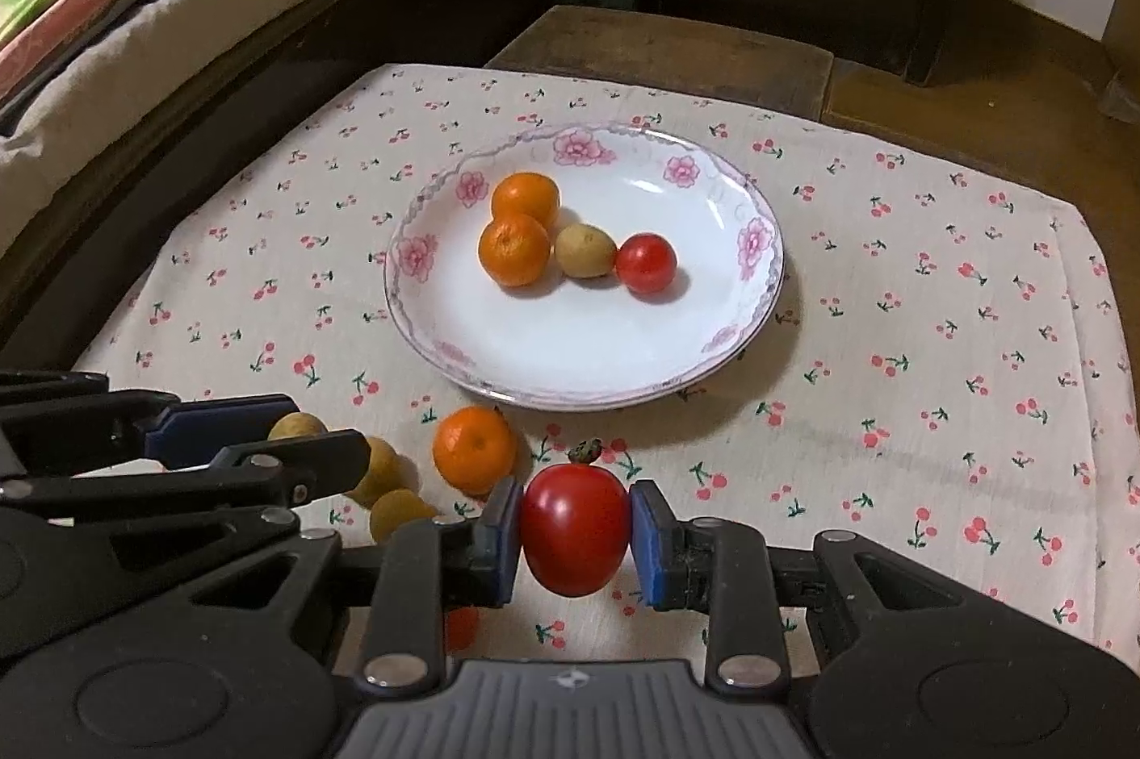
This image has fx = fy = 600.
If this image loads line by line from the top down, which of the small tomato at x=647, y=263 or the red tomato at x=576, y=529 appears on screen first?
the small tomato
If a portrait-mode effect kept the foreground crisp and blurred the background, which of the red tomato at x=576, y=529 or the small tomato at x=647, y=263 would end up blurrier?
the small tomato
